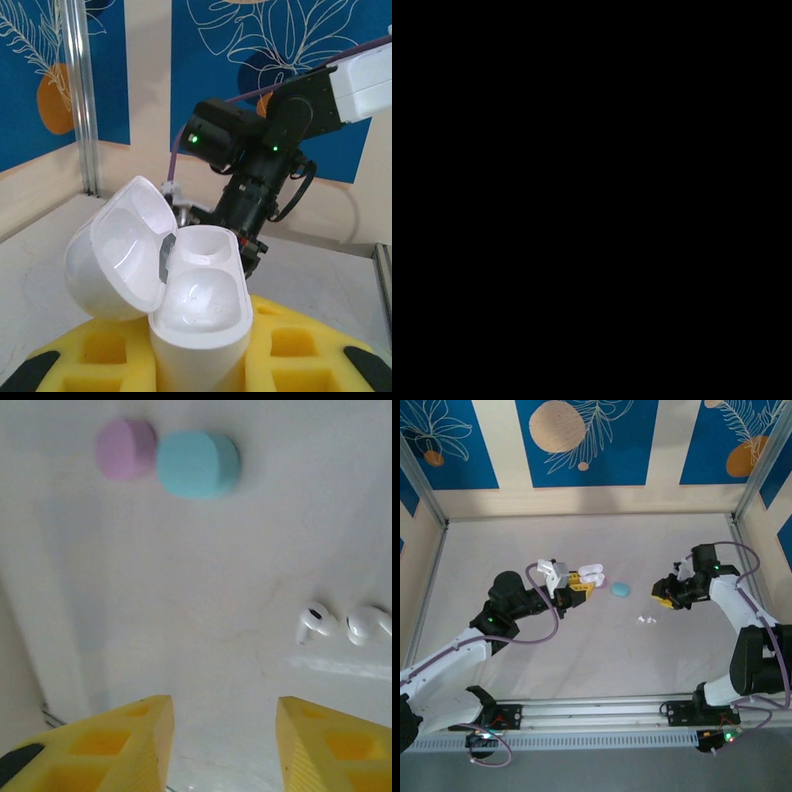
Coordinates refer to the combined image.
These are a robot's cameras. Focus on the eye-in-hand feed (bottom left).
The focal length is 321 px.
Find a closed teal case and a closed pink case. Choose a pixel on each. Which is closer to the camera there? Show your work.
Closed teal case: pixel (198, 464), depth ≈ 19.4 cm
Closed pink case: pixel (126, 449), depth ≈ 23.6 cm
Comparison: 19.4 < 23.6
Closer: closed teal case
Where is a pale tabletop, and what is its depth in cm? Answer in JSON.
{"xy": [206, 604], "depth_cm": 26.5}
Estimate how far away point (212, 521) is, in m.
0.233
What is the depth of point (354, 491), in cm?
16.2
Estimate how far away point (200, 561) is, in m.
0.254
